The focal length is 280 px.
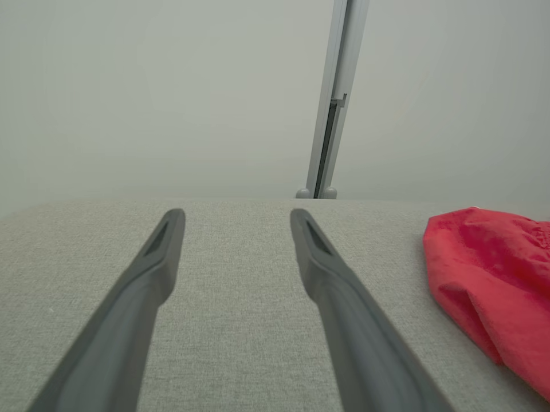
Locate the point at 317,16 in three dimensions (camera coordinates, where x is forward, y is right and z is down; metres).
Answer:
(0.625, 0.095, -0.430)

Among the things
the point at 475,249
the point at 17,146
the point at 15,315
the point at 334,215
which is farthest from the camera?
the point at 17,146

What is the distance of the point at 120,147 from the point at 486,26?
96.2 centimetres

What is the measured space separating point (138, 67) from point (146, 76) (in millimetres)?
26

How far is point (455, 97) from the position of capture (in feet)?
2.535

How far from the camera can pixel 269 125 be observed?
72.3 centimetres

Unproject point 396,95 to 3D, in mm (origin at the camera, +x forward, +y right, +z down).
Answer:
(750, 314, -287)

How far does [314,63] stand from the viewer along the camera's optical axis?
67.1 cm

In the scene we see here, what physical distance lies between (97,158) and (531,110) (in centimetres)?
119.9

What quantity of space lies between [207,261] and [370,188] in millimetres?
684

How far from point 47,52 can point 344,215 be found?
0.726 metres

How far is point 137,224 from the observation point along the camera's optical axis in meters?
0.362

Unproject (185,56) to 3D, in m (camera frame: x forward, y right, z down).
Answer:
(0.616, -0.207, -0.346)

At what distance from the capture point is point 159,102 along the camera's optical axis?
0.651 m

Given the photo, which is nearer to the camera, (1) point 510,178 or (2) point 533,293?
(2) point 533,293

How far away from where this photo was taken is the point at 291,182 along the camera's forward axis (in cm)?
80.9

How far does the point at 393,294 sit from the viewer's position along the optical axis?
0.938 ft

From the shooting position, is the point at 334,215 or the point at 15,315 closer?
the point at 15,315

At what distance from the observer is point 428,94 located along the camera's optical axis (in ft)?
2.490

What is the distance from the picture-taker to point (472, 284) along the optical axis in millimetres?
255

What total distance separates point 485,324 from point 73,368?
27.4cm

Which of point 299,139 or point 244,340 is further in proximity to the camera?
point 299,139

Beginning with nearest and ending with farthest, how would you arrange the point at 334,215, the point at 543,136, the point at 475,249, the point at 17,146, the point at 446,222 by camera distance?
the point at 475,249 → the point at 446,222 → the point at 334,215 → the point at 17,146 → the point at 543,136
